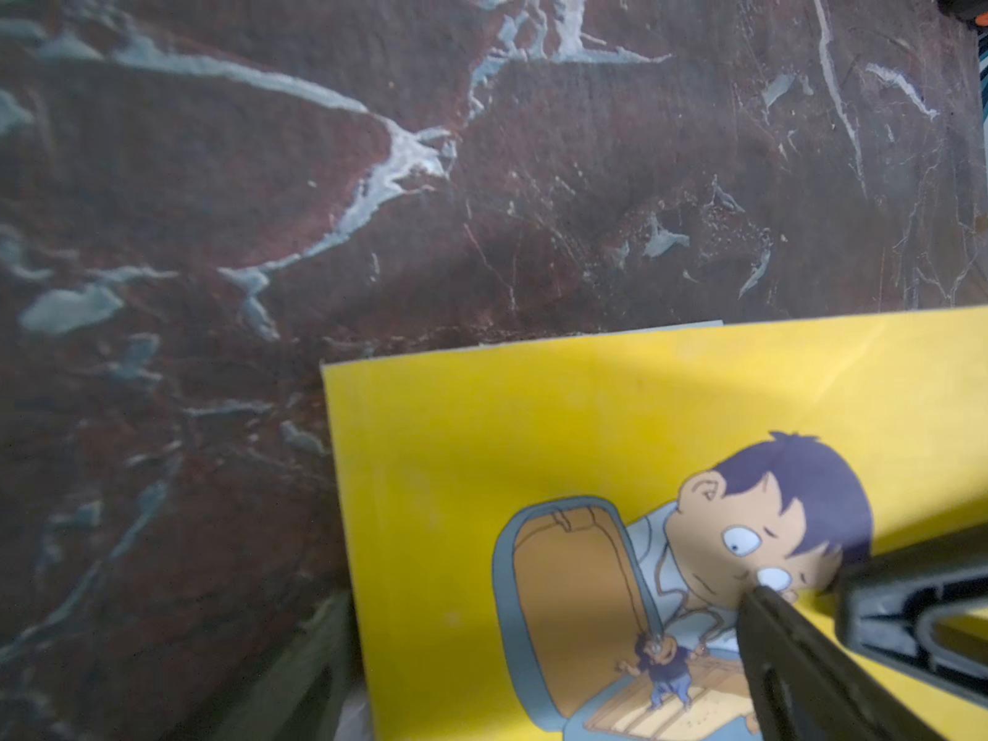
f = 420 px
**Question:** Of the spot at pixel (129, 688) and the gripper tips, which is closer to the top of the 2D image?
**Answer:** the gripper tips

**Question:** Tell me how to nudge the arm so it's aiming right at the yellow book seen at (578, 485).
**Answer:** right by 7 mm, then up by 28 mm

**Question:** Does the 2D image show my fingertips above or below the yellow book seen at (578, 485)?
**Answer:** below

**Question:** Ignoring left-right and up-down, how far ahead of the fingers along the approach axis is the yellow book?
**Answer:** approximately 6 mm

